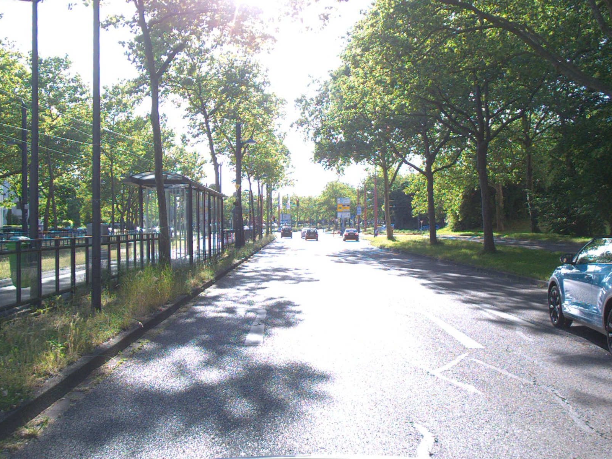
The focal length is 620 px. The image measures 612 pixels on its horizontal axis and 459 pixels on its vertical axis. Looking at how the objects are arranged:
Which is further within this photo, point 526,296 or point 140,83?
point 140,83

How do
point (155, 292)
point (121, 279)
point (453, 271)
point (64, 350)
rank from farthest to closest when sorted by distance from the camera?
point (453, 271) > point (121, 279) > point (155, 292) > point (64, 350)

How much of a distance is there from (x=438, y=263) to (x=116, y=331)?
20.7m

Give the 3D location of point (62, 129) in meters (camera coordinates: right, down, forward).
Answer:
(-15.34, -5.99, 38.68)

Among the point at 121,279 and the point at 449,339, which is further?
the point at 121,279

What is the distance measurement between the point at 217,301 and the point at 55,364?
6.71 m

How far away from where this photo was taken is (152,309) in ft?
32.0

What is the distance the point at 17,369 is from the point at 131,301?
4.68 m

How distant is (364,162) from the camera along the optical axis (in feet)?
212

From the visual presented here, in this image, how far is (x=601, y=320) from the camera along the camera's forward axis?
325 inches

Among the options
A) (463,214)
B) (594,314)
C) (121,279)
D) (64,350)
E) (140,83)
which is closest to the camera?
(64,350)

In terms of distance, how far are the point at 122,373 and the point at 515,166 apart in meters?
57.5

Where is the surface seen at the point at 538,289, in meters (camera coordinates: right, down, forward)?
(5.68, 1.40, 15.17)

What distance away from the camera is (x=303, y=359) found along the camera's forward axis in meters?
7.12

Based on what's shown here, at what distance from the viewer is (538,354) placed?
25.4 ft

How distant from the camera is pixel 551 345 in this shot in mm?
8304

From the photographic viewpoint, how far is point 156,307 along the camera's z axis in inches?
399

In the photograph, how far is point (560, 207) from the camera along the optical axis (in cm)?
4109

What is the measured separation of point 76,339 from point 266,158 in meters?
47.6

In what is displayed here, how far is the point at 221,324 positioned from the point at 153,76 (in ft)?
25.0

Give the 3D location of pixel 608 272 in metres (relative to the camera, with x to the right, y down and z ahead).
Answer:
(3.93, 0.53, 8.09)

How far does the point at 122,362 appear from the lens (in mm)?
6793

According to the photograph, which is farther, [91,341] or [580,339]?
[580,339]
